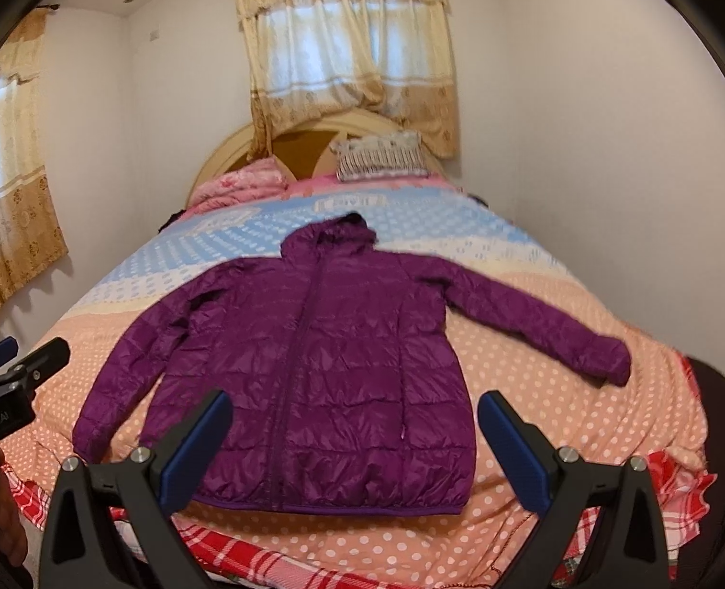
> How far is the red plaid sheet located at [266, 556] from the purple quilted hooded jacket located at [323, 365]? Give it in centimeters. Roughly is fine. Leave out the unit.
24
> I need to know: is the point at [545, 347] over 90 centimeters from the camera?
no
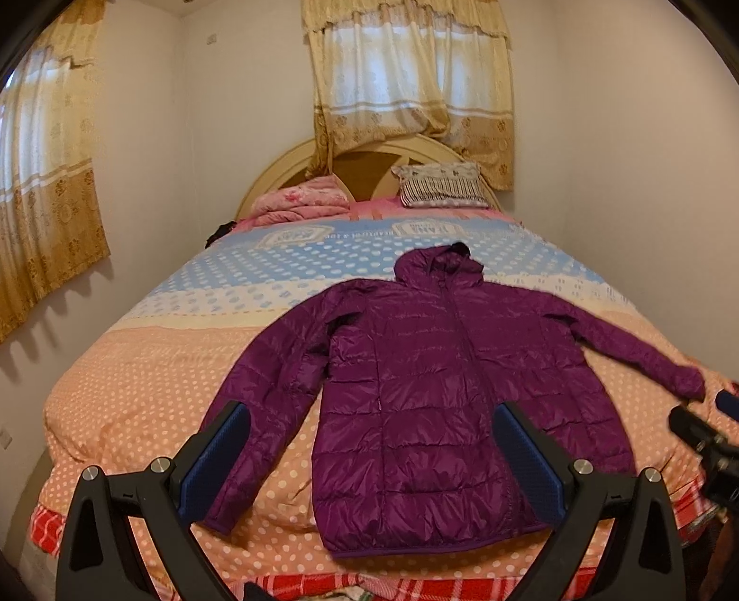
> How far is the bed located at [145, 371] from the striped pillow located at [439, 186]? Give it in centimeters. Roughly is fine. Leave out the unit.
168
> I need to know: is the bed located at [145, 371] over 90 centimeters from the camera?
no
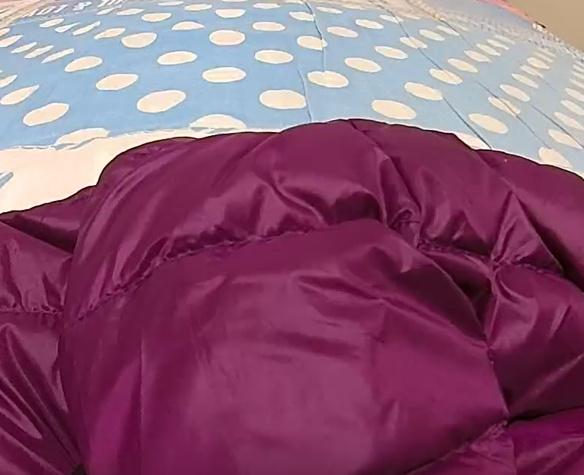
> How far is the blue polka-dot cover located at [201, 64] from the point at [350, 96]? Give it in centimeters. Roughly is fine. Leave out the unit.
11
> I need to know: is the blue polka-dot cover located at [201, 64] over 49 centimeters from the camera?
no
